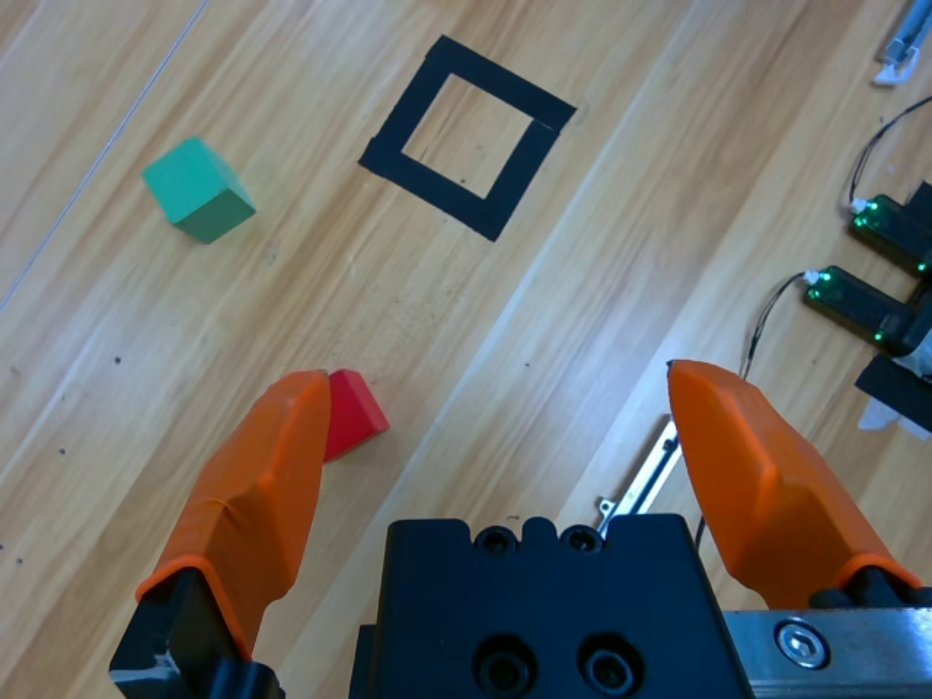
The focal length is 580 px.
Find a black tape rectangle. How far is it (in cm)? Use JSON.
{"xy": [487, 214], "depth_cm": 35.9}
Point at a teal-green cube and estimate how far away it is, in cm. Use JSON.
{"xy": [201, 197], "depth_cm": 32.9}
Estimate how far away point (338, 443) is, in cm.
31.1
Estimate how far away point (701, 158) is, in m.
0.354
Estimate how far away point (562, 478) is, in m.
0.340
